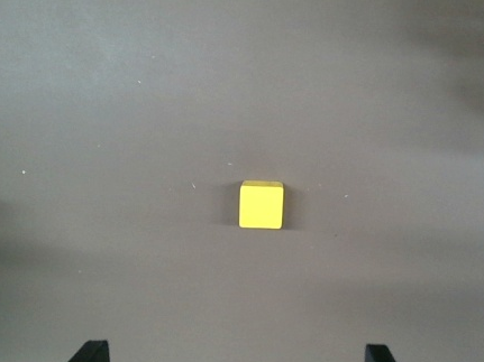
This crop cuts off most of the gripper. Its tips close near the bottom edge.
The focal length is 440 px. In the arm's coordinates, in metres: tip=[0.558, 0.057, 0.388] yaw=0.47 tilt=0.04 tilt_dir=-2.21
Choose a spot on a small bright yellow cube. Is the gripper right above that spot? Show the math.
Small bright yellow cube: at (261, 197)
Going straight down, the gripper lands at: (268, 208)
Offset right in the image ≈ -0.009 m
Offset up in the image ≈ 0.013 m
Image right, in the arm's axes = (cos(yaw), sin(yaw)) = (cos(0.47), sin(0.47)) = (0.892, 0.453)
Image up, in the arm's axes = (-sin(yaw), cos(yaw)) = (-0.453, 0.892)
Move = offset right × image right + offset up × image up = -0.009 × (0.892, 0.453) + 0.013 × (-0.453, 0.892) = (-0.014, 0.008) m
Goal = tip + move = (0.558, 0.057) + (-0.014, 0.008) = (0.544, 0.065) m
Distance to move = √((-0.014)² + 0.008²) = 0.016 m
Lined up (within 0.02 m)? 0.016 < 0.02, so yes
